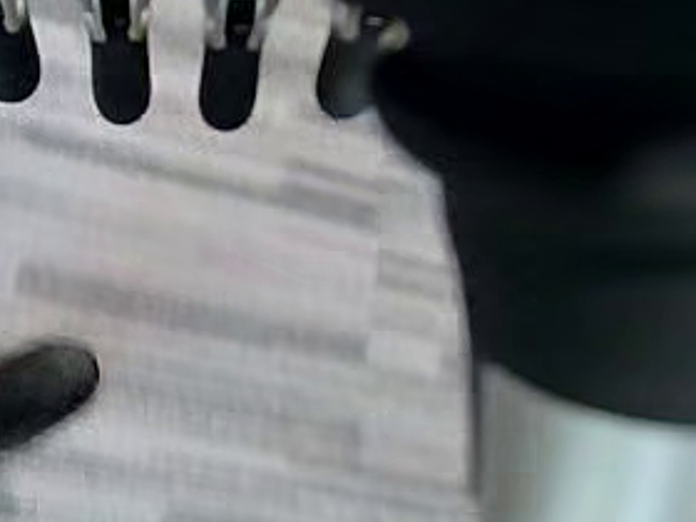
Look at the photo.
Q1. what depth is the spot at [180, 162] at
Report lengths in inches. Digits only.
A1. 25.3

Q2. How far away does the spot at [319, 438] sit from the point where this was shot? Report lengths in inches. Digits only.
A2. 26.2

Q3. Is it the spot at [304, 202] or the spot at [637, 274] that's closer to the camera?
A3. spot at [637, 274]

